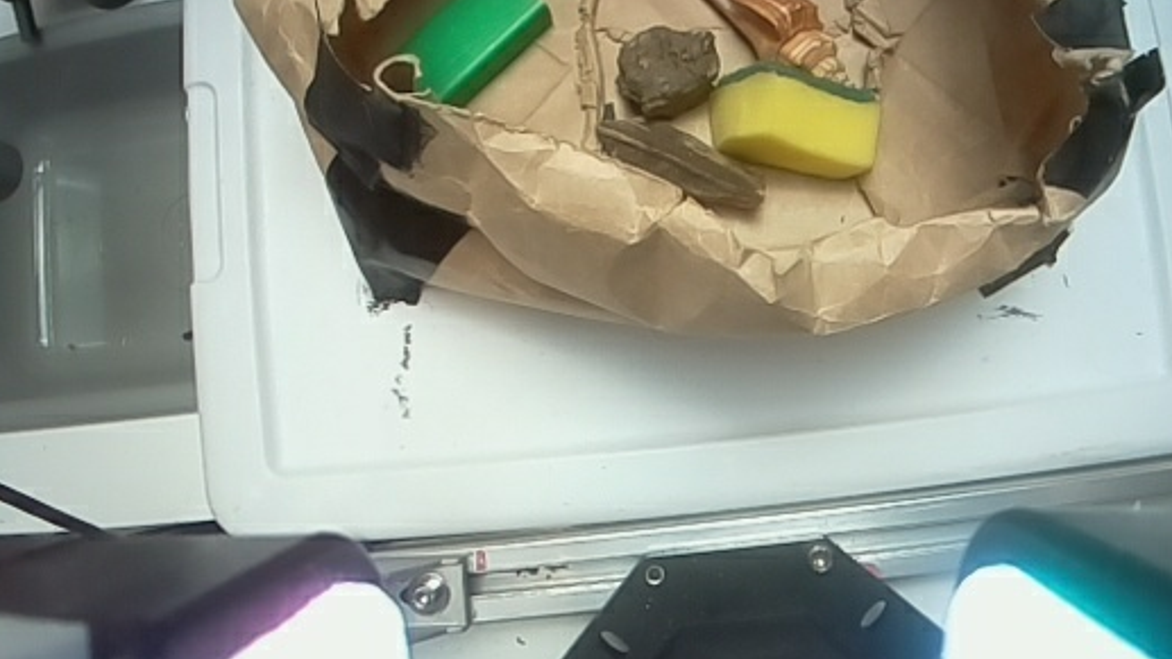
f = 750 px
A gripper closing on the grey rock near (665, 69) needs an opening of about 4 centimetres.
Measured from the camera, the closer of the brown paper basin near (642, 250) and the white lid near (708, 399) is the brown paper basin.
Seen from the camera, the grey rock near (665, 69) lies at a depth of 28 centimetres.
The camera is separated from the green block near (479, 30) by 28 centimetres.
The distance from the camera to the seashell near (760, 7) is 27 centimetres.
